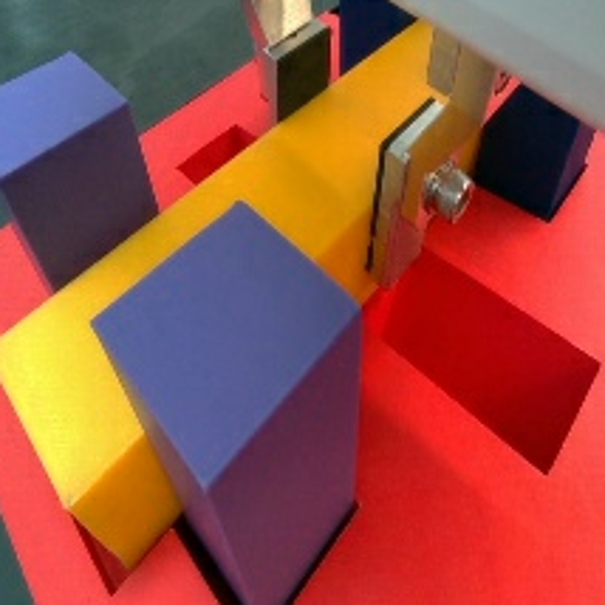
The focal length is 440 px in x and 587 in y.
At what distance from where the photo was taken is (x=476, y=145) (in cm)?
15.4

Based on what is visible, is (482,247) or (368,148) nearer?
(368,148)

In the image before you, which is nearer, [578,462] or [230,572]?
[230,572]

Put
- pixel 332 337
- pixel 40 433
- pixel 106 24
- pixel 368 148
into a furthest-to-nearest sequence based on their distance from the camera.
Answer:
pixel 106 24, pixel 368 148, pixel 40 433, pixel 332 337

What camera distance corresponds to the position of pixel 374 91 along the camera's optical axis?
0.142m

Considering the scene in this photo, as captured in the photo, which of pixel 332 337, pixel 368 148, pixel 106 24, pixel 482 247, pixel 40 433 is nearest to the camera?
pixel 332 337

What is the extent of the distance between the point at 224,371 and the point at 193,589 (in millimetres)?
57

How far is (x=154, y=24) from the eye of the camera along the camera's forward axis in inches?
12.59

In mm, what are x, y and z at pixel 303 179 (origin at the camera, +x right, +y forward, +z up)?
(0, 123, 26)

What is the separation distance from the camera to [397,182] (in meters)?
0.106

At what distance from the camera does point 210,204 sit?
11.9 cm

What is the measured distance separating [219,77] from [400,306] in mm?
239

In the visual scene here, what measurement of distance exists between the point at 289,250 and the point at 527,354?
9.9 cm

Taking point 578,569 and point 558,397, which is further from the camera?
point 558,397

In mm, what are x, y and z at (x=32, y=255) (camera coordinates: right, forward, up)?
(-68, 113, 9)

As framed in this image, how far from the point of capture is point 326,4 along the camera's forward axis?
0.389 m

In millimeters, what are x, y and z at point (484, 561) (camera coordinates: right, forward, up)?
(41, 97, -43)

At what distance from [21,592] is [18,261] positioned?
9.1 cm

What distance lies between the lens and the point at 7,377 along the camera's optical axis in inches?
3.73

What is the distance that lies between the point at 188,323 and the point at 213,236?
1.5cm

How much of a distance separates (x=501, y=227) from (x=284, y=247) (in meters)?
0.108

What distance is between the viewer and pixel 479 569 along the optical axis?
3.78 inches

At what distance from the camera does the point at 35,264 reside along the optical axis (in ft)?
0.394
